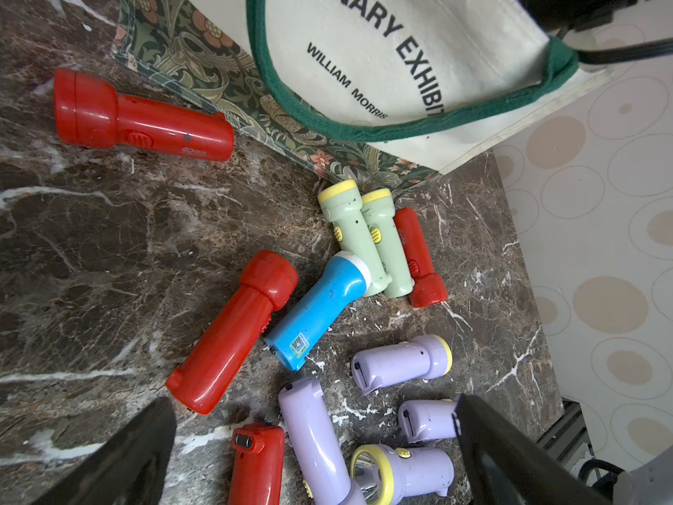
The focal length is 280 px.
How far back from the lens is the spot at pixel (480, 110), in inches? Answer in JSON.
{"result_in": 8}

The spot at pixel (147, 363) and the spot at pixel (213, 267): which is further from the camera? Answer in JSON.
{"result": "spot at pixel (213, 267)"}

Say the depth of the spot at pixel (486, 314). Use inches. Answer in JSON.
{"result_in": 20}

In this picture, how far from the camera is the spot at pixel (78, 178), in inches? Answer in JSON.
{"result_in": 8}

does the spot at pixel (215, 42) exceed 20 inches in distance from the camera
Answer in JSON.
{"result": false}

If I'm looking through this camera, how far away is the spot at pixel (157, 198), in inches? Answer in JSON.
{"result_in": 9}

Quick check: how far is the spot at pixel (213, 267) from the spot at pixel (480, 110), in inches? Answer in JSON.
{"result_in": 9}

